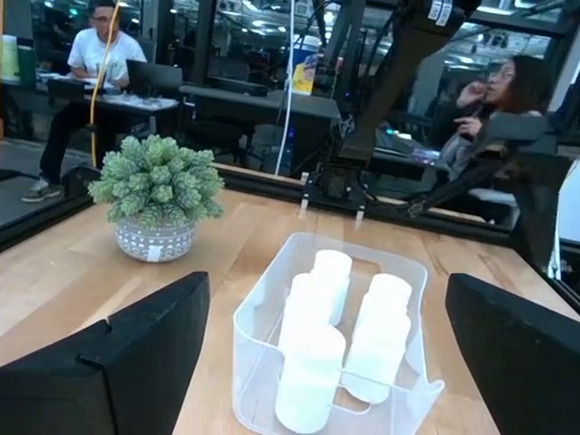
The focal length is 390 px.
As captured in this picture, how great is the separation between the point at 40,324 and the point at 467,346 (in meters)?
0.357

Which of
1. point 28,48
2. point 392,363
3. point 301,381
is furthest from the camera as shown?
point 28,48

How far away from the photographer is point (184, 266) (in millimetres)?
468

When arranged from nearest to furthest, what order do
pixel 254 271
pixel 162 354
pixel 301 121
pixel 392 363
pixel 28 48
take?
pixel 162 354, pixel 392 363, pixel 254 271, pixel 301 121, pixel 28 48

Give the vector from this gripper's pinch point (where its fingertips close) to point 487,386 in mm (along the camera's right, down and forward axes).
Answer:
(36, 17, -24)

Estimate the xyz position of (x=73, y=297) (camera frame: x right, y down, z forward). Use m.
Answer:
(-0.211, 0.078, 0.373)

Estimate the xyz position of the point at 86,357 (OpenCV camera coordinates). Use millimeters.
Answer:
(-33, 22, 61)

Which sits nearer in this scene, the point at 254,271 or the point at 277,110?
the point at 254,271

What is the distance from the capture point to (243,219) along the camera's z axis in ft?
2.125

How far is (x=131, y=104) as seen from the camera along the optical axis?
6.062 ft

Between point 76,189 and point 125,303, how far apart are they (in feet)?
1.111

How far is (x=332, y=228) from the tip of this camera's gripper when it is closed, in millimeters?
573

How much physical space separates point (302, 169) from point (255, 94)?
31.6 centimetres

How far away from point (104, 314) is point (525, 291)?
0.562 m

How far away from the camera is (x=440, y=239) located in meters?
0.722

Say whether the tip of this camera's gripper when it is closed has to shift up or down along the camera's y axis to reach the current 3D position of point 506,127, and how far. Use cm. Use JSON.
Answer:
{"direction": "up", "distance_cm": 8.0}

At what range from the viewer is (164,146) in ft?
1.405

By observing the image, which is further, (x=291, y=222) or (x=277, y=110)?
(x=277, y=110)

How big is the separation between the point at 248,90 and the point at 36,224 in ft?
2.833

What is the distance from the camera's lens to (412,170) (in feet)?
3.706

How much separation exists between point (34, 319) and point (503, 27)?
3729mm

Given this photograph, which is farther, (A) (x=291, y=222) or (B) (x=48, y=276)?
(A) (x=291, y=222)

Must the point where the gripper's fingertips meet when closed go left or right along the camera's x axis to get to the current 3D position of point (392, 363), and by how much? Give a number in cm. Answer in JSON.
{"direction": "right", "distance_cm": 7.2}

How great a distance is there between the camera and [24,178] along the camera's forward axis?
118.90 inches

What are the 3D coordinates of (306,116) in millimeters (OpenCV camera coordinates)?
(44, -279, 1087)

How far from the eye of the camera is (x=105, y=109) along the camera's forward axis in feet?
6.514

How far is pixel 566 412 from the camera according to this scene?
6.5 centimetres
